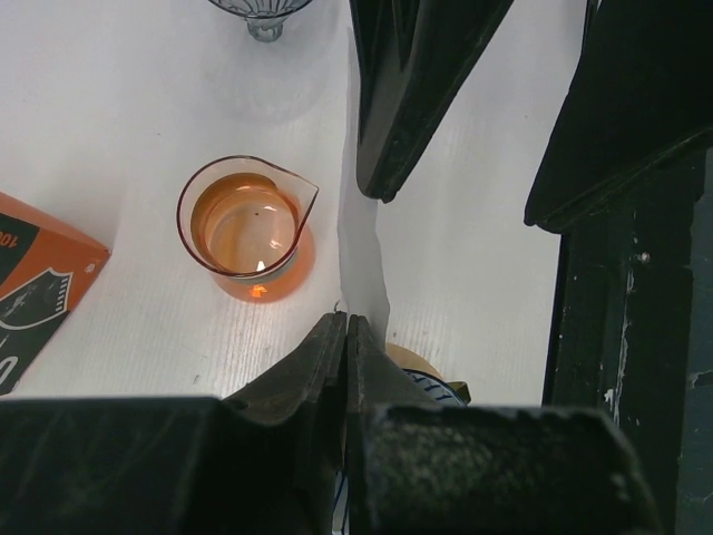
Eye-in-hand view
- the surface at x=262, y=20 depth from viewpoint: 0.331 m.
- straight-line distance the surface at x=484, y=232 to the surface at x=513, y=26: 0.217 m.
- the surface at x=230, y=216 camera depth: 0.329 m.
